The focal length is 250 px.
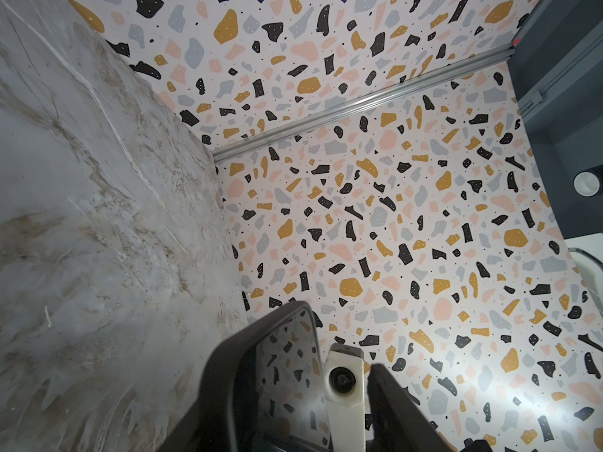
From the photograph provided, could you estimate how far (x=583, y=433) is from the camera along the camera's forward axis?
621mm

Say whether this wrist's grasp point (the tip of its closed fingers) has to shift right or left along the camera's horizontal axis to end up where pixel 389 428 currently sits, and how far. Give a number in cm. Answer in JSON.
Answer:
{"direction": "right", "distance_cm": 2.7}

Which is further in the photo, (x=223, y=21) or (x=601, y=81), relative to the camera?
(x=601, y=81)

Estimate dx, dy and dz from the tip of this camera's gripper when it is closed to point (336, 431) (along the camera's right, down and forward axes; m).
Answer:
(0.030, 0.101, 0.109)

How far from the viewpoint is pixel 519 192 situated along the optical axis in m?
0.763

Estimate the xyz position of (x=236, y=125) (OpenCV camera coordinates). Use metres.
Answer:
(-0.188, -0.269, 0.745)

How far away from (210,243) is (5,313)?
39.0 centimetres

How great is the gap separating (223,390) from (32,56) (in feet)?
1.331

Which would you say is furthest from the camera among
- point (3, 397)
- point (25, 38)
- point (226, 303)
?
point (226, 303)

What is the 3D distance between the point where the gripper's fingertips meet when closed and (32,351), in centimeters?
24.2

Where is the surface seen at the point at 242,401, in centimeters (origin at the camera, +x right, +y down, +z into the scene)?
(-1.6, 4.3, 6.5)

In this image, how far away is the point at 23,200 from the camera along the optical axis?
8.89 inches

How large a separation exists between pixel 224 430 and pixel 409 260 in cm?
76.9

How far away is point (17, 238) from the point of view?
212mm

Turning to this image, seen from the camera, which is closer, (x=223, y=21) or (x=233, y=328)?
(x=223, y=21)

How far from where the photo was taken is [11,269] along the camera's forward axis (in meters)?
0.201

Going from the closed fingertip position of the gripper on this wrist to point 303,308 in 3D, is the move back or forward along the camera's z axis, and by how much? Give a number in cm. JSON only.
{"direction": "forward", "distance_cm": 2.8}

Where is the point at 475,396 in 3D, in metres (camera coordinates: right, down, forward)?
(0.465, 0.427, 0.662)

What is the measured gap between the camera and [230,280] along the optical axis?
62.6cm

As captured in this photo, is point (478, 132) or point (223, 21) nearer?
point (223, 21)

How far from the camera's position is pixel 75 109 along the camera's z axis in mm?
316

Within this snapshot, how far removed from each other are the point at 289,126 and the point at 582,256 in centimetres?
241.7

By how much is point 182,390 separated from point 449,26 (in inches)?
36.03

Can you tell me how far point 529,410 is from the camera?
0.645m

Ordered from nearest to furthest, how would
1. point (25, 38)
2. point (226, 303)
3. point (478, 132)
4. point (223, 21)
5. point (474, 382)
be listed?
point (25, 38) → point (223, 21) → point (226, 303) → point (474, 382) → point (478, 132)

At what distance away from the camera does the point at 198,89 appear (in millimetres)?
593

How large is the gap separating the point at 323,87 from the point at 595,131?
119.78 inches
